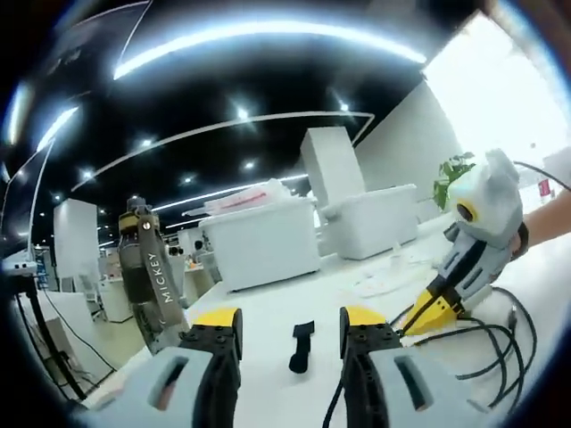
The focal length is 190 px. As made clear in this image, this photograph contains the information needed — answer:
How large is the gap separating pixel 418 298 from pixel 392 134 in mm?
3722

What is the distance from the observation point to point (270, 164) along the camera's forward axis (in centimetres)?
457.7

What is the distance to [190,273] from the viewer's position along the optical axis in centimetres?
217.8

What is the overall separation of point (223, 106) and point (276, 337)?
2.98m

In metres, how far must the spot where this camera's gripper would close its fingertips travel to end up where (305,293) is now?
0.37

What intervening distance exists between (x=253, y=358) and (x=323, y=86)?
3.08m

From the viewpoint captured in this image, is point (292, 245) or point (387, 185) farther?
point (387, 185)

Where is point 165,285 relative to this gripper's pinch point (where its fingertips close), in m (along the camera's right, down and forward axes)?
(-0.124, 0.018, 0.024)

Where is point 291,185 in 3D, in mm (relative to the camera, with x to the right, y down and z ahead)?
(-25, -957, 5533)

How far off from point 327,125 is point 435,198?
3180mm

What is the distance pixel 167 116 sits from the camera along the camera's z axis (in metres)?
2.08

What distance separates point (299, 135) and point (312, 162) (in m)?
0.87

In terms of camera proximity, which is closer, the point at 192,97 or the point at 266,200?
the point at 266,200

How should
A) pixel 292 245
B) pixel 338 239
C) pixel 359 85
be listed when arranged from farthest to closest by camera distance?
1. pixel 359 85
2. pixel 338 239
3. pixel 292 245

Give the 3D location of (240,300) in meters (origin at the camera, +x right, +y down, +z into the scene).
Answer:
(-0.153, 0.248, 0.506)

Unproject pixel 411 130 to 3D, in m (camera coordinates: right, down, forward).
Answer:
(2.012, -1.460, 2.454)

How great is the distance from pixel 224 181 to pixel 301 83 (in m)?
3.34

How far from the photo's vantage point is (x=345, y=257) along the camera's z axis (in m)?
0.78

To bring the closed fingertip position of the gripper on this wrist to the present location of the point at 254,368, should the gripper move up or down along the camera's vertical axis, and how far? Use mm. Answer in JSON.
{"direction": "down", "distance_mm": 140}

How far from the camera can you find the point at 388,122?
9.745ft

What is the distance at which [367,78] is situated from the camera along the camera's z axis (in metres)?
2.10

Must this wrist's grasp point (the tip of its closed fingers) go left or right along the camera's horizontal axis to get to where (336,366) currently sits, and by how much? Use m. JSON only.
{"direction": "right", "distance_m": 0.052}

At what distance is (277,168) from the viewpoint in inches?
191.72

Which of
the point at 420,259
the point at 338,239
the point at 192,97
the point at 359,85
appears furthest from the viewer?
the point at 359,85

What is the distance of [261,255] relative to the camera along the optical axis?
0.64m

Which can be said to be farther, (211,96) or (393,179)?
(393,179)

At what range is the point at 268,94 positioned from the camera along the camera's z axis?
234.3 cm
